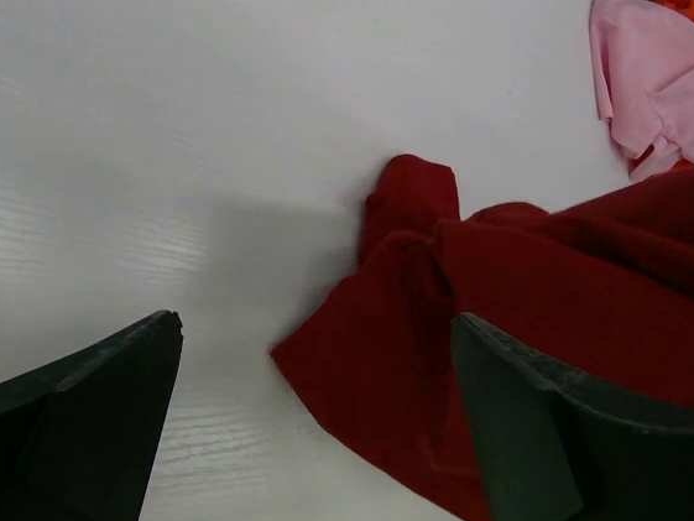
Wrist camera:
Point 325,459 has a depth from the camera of 13.0 in.
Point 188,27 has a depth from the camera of 11.0 in.
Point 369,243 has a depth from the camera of 13.5 in.
